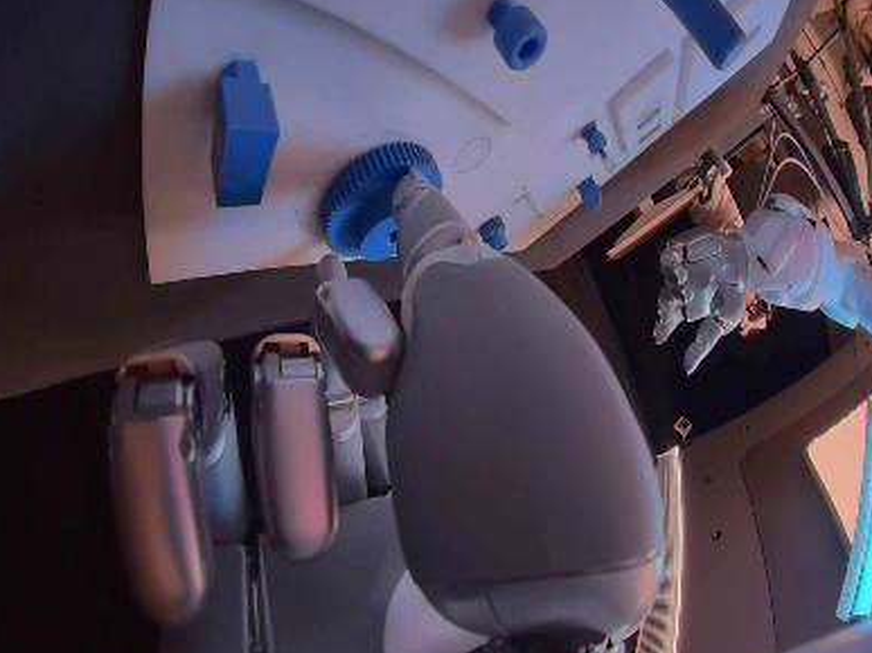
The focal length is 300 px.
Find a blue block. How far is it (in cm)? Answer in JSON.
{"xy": [246, 136], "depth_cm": 5.5}
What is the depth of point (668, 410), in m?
2.127
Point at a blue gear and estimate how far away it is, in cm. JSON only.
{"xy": [354, 210], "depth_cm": 12.6}
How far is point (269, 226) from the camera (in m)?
0.128
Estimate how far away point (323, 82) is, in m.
0.081
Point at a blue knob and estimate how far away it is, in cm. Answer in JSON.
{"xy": [521, 37], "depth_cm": 6.3}
